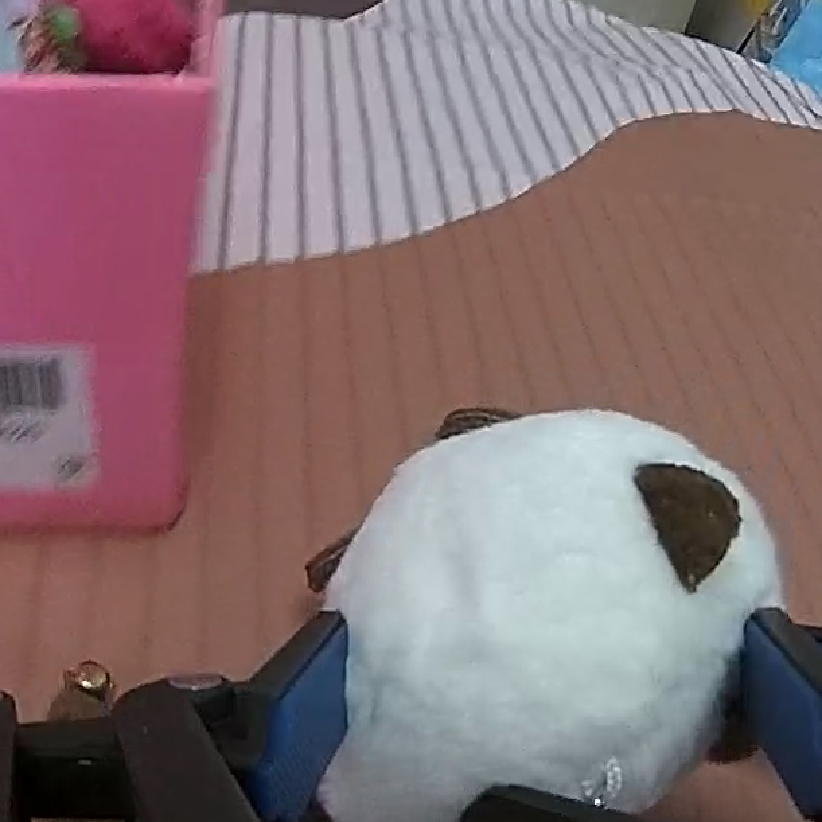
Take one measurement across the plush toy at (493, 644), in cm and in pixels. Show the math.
True size: about 5.6 cm
Edges: (348, 652), (742, 633)
Apparent size = sqrt((742 - 348)^2 + (652 - 633)^2) = 394 px
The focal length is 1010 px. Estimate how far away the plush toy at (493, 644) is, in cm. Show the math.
Depth = focal length * true size / apparent size = 1010 * 5.6 / 394 = 14.4 cm
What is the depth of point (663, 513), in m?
0.141
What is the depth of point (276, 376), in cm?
25.9
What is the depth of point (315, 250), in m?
0.304
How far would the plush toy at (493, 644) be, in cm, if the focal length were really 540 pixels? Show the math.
Depth = focal length * true size / apparent size = 540 * 5.6 / 394 = 7.7 cm
